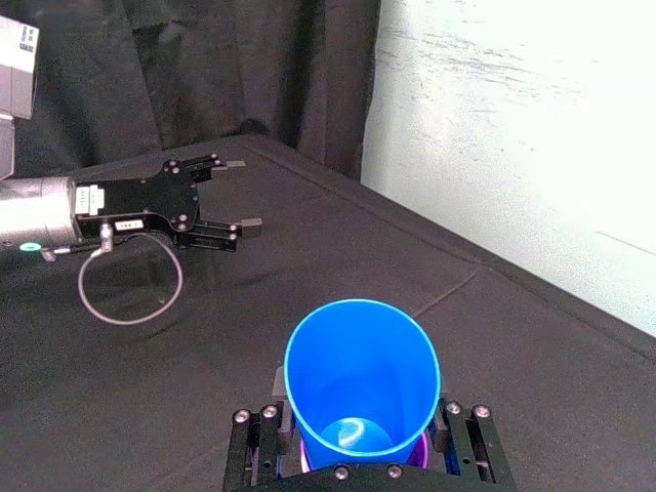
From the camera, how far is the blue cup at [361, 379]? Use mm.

198 mm

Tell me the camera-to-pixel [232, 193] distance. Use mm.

626 mm

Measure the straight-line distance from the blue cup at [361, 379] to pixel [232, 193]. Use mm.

486 mm

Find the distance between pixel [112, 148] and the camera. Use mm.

723 mm

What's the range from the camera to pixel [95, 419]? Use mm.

312 mm

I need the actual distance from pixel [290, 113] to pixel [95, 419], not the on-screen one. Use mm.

702 mm

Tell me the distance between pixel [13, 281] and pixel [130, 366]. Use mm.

210 mm

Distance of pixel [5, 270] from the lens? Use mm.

461 mm

